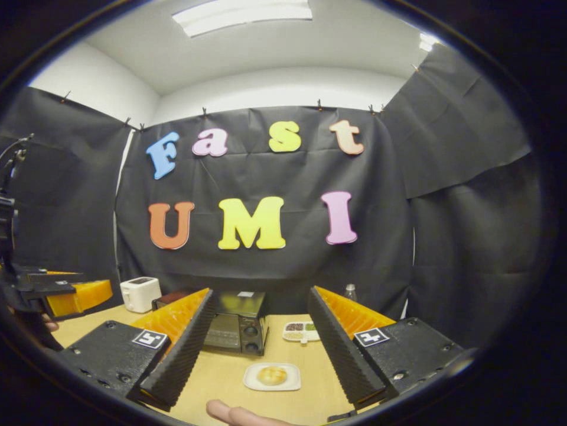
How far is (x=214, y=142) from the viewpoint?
1075 millimetres

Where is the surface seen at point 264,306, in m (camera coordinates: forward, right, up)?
(0.550, -0.054, -0.348)

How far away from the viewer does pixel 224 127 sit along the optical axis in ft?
3.656

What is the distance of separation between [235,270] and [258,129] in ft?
3.271

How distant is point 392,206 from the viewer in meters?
0.971

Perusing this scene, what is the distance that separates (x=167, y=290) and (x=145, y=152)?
1.078 m

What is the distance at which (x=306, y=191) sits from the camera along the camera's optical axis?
1.042m

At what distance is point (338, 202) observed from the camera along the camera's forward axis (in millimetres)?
1001

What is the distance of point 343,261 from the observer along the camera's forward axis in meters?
0.931

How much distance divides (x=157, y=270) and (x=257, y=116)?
1308mm

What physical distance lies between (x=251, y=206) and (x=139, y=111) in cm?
185.9

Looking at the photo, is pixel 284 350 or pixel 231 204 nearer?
pixel 284 350

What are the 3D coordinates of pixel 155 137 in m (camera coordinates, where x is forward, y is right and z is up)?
(1.030, -0.901, 0.636)

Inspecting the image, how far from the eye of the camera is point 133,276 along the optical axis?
2.845 ft

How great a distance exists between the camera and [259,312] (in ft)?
1.497

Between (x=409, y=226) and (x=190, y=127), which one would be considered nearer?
(x=409, y=226)

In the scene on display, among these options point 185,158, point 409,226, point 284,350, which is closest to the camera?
point 284,350

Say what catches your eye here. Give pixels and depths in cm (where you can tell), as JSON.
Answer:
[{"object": "divided dish", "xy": [300, 332], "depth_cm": 57.7}, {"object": "white plate", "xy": [273, 376]}, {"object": "oven", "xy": [237, 328], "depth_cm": 42.0}]
